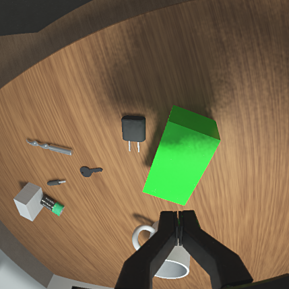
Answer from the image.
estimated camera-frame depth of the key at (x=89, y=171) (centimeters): 32.1
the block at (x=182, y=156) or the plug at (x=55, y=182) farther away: plug
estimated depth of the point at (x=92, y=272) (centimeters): 57.0
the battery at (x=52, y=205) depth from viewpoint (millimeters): 375
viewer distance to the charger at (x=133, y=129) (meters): 0.249
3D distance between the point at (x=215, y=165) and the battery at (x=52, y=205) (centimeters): 33.0
